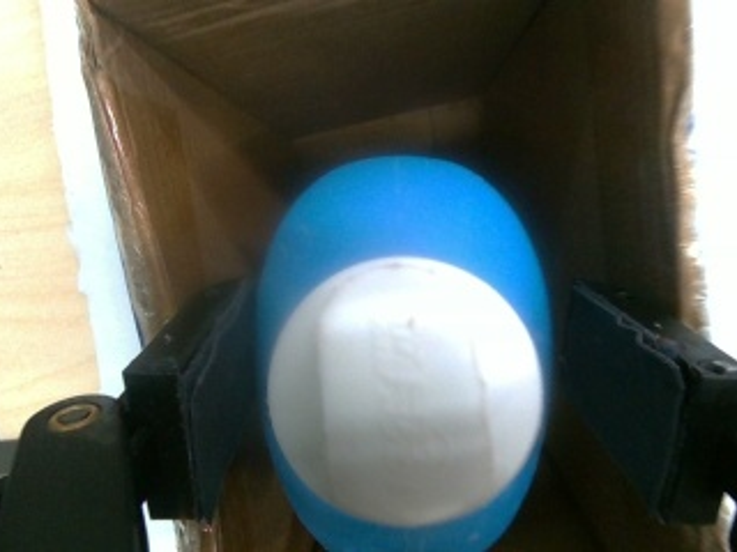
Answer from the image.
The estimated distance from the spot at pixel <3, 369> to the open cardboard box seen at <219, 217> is 10 inches.
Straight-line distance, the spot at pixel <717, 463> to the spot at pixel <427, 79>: 6 inches.
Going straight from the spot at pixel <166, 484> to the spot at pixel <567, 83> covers 5 inches.
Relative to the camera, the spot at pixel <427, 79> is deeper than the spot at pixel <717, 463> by 5 inches.
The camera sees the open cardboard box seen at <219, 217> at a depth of 5 inches.
